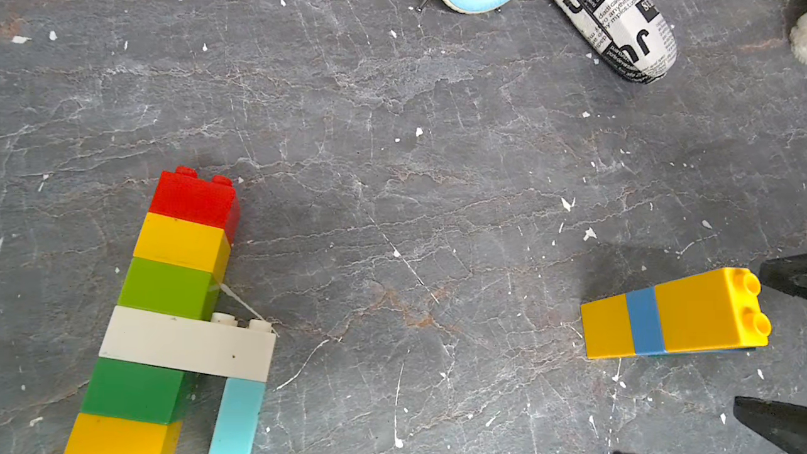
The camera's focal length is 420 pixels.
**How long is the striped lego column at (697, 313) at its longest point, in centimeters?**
about 9.1 cm

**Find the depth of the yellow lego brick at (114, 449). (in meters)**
about 0.158 m

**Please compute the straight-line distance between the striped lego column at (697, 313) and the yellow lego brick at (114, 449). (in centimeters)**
about 24.8 cm

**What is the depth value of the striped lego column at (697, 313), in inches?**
about 7.6 in

